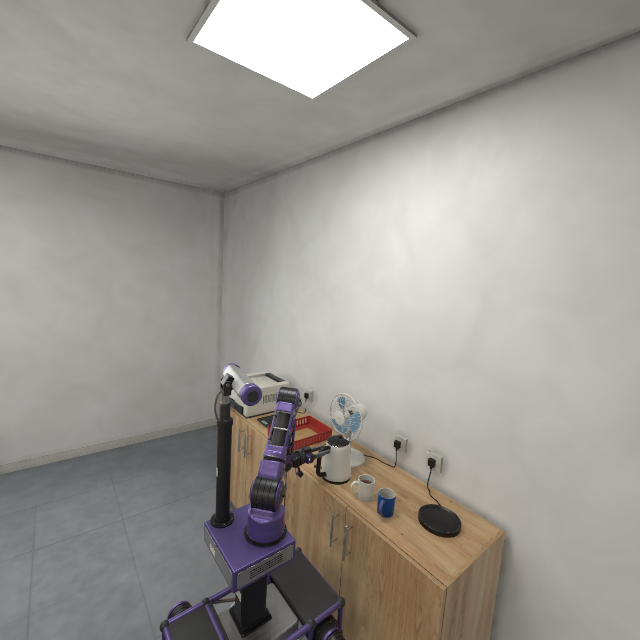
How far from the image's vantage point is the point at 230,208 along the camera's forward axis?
11.832 ft

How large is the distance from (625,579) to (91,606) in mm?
2475

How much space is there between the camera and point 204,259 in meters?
3.69

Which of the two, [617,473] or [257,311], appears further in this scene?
[257,311]

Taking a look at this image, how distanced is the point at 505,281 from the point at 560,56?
0.83 meters

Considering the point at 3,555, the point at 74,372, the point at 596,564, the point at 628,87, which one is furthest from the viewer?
the point at 74,372

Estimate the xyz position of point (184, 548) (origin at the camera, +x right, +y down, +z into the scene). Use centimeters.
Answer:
(-90.1, 151.9, 222.9)

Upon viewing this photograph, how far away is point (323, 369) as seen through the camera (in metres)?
2.44

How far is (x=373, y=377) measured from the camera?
2.06 m

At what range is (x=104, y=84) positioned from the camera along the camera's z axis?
1.62 metres

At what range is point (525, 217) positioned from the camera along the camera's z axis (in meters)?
1.37

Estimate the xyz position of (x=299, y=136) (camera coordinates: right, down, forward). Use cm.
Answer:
(-12.8, -114.2, 208.6)

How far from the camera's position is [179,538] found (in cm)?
230.8

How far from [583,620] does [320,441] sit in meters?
1.36

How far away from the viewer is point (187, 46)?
1.30 meters

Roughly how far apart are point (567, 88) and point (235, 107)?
1484 mm

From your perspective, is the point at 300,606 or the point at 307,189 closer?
the point at 300,606

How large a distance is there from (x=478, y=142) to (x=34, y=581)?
10.929 ft

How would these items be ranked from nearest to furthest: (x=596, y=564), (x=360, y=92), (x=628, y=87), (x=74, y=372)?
(x=628, y=87) < (x=596, y=564) < (x=360, y=92) < (x=74, y=372)

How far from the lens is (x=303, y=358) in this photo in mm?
2630

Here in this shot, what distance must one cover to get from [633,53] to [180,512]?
3462mm

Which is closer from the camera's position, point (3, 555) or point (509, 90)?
point (509, 90)

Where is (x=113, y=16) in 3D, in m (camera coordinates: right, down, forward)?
(-0.721, -1.060, 1.170)
